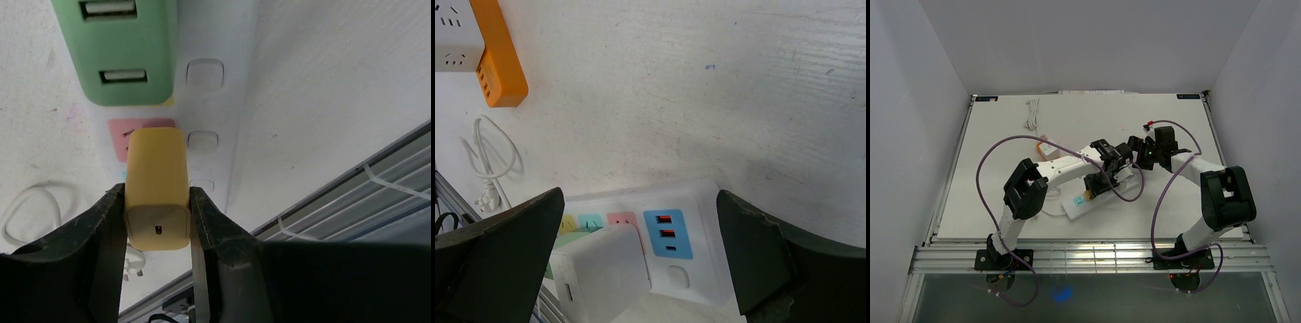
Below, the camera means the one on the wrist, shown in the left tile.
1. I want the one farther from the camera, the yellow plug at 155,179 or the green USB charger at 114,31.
The yellow plug
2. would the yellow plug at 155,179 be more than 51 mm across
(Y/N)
N
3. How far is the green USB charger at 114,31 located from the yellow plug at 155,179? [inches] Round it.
3 in
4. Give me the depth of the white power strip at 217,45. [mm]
124 mm
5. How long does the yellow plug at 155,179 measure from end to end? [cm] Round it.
6 cm
